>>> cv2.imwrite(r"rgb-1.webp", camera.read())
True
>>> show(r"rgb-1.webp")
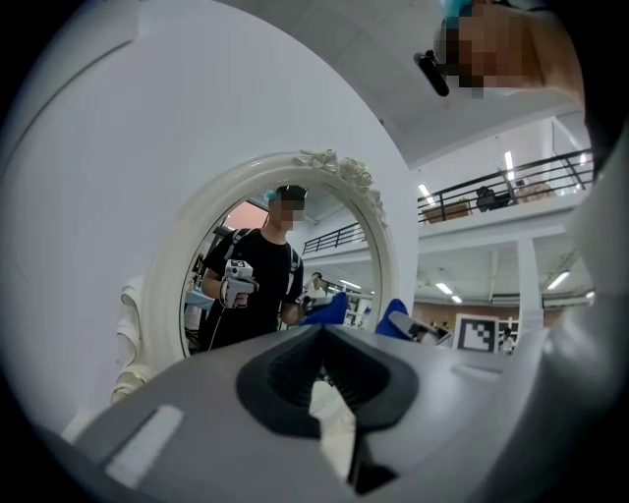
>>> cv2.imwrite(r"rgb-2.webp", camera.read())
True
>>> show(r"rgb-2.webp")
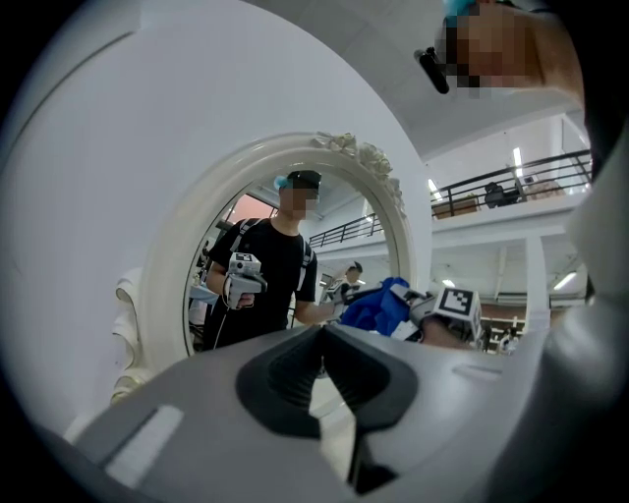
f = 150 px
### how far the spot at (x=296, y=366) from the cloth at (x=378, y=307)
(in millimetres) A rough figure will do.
291 mm

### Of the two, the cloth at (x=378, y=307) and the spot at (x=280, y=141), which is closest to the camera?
The spot at (x=280, y=141)

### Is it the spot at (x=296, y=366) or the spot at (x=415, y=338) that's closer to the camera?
The spot at (x=296, y=366)

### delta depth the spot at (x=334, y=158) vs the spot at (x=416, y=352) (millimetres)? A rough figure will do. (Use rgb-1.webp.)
247 mm

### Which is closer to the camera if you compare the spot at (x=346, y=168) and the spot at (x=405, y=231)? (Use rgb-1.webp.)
The spot at (x=346, y=168)

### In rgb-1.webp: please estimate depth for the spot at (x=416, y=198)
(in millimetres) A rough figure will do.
737 mm

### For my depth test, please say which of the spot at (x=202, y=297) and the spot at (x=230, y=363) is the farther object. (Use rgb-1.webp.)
The spot at (x=202, y=297)

